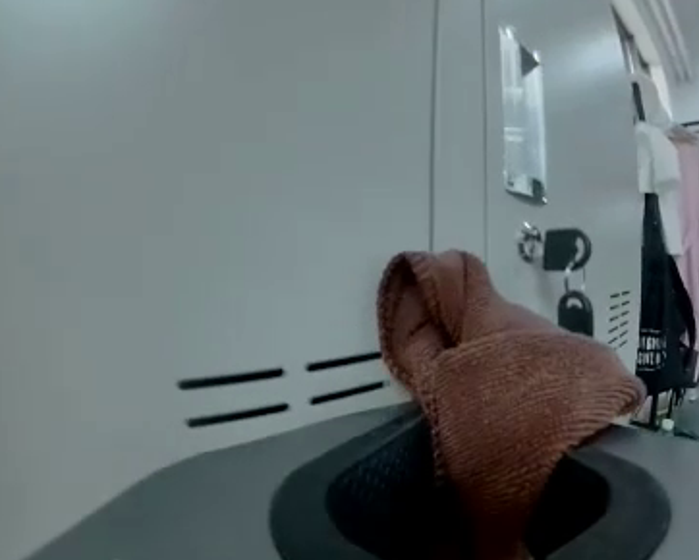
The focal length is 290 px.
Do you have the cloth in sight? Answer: Yep.
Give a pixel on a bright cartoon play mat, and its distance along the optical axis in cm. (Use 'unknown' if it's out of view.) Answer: unknown
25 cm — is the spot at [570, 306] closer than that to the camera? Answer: Yep.
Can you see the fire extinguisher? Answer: Nope.
